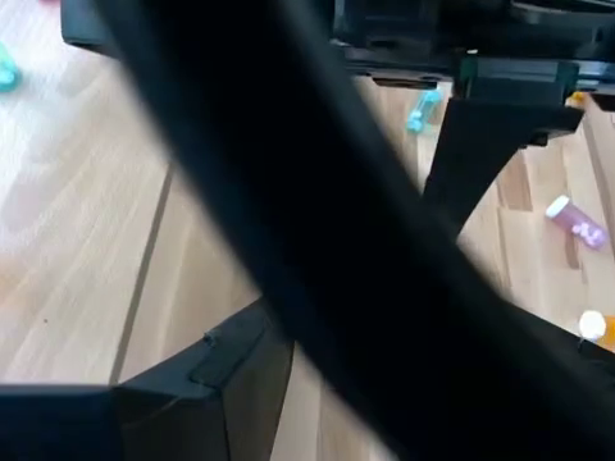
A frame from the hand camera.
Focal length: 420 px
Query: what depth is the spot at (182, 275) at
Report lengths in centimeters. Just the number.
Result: 38.6
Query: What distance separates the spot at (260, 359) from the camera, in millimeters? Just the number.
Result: 73
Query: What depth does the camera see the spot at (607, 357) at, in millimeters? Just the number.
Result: 63
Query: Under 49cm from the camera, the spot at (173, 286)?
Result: Yes.
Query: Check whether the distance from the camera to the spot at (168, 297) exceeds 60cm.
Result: No.
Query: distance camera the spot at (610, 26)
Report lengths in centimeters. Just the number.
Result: 10.1
